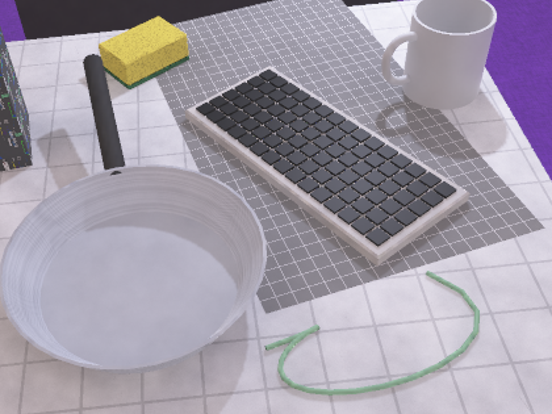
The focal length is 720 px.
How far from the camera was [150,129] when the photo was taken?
83.3 centimetres

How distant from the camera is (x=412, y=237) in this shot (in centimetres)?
70.1

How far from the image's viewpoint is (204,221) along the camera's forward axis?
0.72 metres

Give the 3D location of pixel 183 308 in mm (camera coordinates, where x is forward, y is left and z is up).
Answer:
(648, 84, -91)

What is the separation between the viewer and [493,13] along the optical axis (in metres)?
0.81

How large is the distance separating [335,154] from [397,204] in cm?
9.3

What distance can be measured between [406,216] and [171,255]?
0.752 ft

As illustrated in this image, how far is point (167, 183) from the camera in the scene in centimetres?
72.4

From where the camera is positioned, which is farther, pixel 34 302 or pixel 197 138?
pixel 197 138

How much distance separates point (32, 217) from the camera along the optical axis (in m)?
0.68

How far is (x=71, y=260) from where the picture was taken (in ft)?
2.26

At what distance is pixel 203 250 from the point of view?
0.70 m

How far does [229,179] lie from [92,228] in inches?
6.05

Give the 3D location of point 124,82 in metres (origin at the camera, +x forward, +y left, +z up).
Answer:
(0.885, 0.186, 0.153)

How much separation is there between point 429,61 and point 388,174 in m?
0.15
